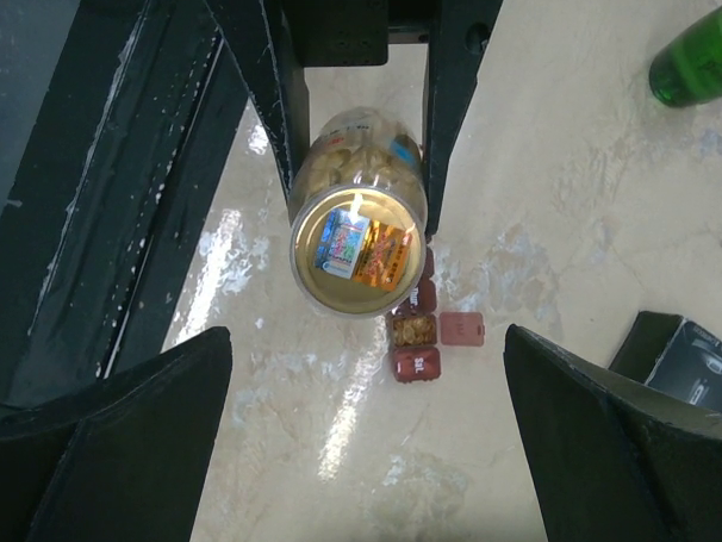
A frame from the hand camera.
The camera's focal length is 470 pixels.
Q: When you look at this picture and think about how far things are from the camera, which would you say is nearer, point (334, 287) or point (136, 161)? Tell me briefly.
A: Depth-wise, of point (334, 287) and point (136, 161), the nearer is point (334, 287).
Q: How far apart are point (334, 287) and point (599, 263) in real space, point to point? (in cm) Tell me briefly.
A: The direct distance between point (334, 287) and point (599, 263) works out to 37.4 cm.
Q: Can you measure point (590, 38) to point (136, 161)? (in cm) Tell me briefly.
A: In the real scene, point (590, 38) and point (136, 161) are separated by 42.2 cm, point to point.
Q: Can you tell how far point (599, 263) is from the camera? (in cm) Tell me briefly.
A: The z-distance from the camera to point (599, 263) is 43.1 cm.
